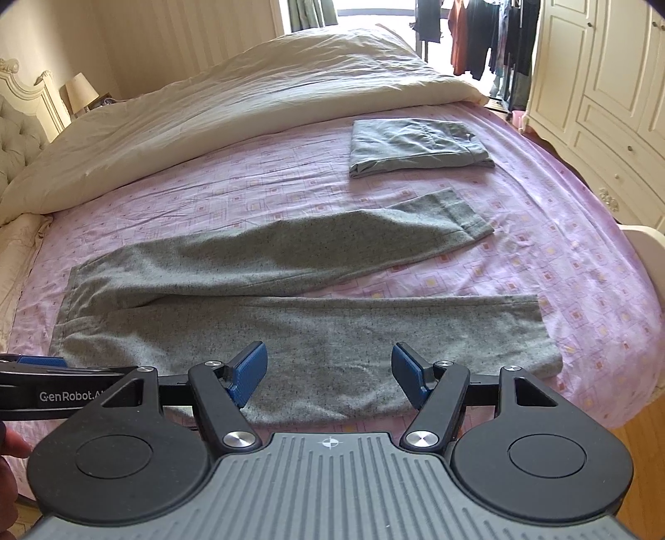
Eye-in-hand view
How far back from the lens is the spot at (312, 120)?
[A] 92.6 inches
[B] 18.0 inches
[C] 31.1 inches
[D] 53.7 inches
C
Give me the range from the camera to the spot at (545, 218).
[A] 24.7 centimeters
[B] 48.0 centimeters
B
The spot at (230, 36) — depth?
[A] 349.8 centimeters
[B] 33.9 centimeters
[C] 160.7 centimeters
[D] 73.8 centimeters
C
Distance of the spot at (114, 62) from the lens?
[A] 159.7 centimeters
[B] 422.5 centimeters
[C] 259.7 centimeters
A
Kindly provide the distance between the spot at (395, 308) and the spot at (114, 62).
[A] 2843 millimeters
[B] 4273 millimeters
A
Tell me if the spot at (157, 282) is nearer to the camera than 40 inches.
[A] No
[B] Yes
B
